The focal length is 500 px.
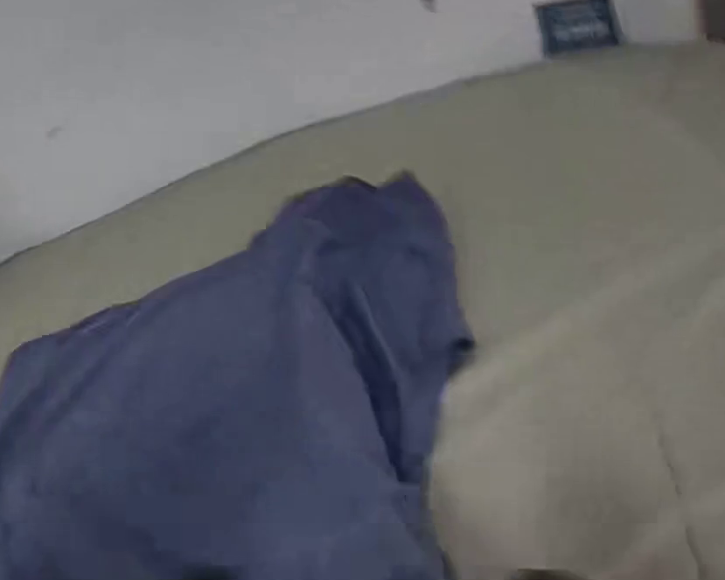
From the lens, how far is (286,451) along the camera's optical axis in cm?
29.6

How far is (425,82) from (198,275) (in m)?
0.755

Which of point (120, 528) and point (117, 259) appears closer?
point (120, 528)

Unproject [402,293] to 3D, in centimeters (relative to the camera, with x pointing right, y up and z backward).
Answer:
(3.1, -0.2, -38.2)

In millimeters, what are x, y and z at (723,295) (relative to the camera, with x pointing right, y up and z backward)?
(245, 4, -281)

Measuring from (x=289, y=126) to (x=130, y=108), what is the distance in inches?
16.05

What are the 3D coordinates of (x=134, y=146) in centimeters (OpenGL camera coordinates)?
(-57.9, 37.9, -116.6)

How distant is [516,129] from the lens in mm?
629

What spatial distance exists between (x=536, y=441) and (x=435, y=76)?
3.190ft

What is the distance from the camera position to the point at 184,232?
0.742 meters

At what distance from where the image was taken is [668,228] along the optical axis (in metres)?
0.353

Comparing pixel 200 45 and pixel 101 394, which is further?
pixel 200 45

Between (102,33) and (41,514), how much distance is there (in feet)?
3.632

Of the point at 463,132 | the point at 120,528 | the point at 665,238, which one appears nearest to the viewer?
the point at 120,528

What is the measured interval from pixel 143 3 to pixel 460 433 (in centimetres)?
116.1

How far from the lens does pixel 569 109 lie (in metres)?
0.630

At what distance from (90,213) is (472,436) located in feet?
4.397

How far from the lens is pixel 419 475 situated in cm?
26.2

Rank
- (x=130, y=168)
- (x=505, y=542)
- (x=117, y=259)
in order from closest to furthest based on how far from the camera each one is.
(x=505, y=542) → (x=117, y=259) → (x=130, y=168)

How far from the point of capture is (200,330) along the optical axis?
1.458ft

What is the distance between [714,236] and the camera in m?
0.325

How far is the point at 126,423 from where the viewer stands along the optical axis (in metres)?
0.386

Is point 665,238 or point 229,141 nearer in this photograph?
point 665,238
